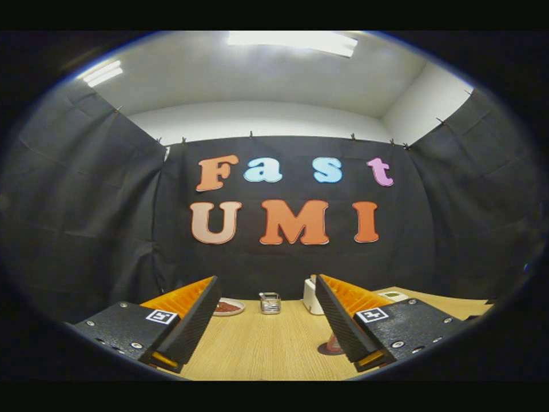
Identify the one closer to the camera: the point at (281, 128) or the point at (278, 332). The point at (278, 332).
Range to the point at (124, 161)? Approx. 77 cm.
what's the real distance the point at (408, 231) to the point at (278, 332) Approx. 97 cm.
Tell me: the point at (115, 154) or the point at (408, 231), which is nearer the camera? The point at (115, 154).
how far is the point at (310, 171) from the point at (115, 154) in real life Approx. 113 cm.
